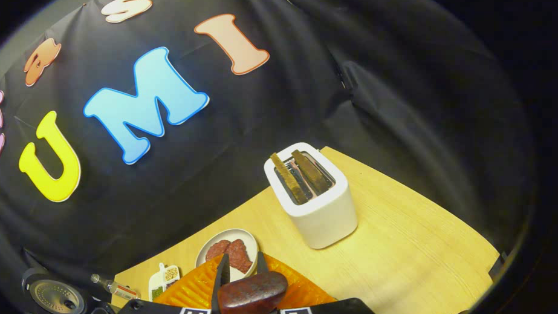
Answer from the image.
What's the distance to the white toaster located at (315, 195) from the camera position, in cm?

31.9 cm

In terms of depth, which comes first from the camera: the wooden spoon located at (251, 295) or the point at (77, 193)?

The wooden spoon located at (251, 295)

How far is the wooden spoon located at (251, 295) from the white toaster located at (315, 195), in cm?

27.0 cm

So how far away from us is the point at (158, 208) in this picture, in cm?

56.0 cm

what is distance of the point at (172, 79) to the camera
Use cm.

51.4 cm

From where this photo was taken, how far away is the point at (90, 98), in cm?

37.2 cm

